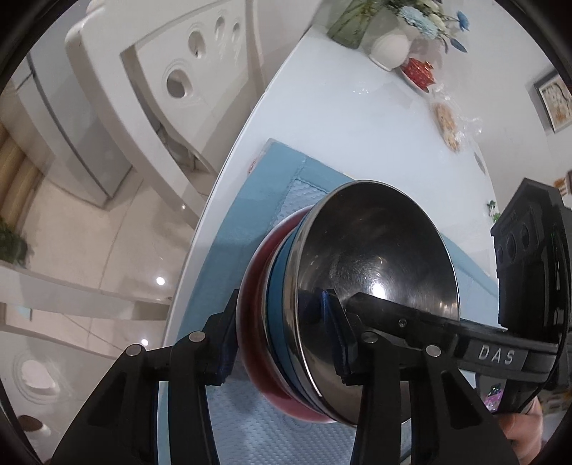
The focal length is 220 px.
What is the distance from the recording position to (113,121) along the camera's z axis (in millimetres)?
114

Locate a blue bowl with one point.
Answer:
(276, 293)

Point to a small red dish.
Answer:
(417,72)

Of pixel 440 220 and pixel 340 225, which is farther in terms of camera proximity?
pixel 440 220

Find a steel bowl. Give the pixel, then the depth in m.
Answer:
[376,251], 0.151 m

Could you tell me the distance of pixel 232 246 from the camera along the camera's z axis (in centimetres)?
16.4

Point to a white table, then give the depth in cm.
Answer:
[340,108], 27.3 cm

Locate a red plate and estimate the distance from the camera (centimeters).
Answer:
(251, 279), 11.4 centimeters

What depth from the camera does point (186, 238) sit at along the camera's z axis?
0.861 meters

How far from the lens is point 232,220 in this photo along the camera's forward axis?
0.168 m

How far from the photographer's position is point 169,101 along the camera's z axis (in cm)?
17.0

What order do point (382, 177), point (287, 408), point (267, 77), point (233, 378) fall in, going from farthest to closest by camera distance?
1. point (267, 77)
2. point (382, 177)
3. point (233, 378)
4. point (287, 408)

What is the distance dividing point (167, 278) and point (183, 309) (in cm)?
77.2

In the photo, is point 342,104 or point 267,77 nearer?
point 342,104

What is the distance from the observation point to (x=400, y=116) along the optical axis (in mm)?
333

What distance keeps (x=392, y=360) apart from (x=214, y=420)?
0.502ft

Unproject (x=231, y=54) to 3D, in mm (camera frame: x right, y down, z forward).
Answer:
(-79, -281, 238)

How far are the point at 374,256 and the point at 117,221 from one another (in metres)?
1.020

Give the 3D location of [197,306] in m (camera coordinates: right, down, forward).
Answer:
(-0.062, 0.048, 0.144)

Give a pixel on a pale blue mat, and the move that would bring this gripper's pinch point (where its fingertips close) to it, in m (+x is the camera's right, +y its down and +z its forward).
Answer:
(251, 200), offset (-0.026, -0.066, 0.047)

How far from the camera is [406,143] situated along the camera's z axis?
30.6 centimetres

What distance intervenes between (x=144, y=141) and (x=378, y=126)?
319mm

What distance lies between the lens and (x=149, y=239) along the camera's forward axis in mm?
808
